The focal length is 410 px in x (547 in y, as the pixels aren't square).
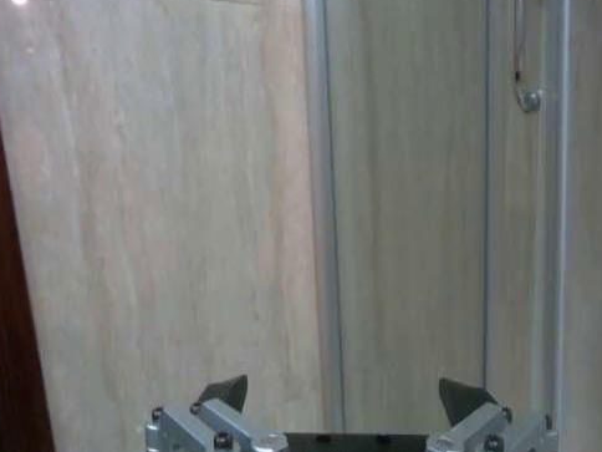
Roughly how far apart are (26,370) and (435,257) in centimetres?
59.9

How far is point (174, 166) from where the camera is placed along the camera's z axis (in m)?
0.690

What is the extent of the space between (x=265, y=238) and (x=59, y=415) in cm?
39.0

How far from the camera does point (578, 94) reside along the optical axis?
1.059 m

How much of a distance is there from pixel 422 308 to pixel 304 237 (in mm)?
279

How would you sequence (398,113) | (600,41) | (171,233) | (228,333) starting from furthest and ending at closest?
1. (600,41)
2. (228,333)
3. (171,233)
4. (398,113)

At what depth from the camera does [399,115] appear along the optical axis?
0.635 m

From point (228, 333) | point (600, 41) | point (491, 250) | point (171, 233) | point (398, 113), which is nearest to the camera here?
point (491, 250)

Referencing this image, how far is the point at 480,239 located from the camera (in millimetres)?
521

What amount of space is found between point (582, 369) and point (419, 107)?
3.183 feet

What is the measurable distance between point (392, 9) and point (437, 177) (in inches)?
8.36

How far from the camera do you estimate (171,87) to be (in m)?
0.680

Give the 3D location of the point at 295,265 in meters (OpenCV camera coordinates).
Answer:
(-0.008, 0.059, 0.811)

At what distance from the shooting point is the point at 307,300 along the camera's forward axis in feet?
2.716

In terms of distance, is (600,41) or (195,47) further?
(600,41)

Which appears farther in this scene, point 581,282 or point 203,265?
point 581,282

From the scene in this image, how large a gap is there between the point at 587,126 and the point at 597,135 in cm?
3.3

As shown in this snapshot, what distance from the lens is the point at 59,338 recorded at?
624 mm

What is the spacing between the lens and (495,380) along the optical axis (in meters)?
0.531

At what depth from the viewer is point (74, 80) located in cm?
61.6

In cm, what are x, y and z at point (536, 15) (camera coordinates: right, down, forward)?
(27.1, -18.1, 45.8)

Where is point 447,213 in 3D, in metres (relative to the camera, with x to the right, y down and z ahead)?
(0.208, -0.014, 0.565)
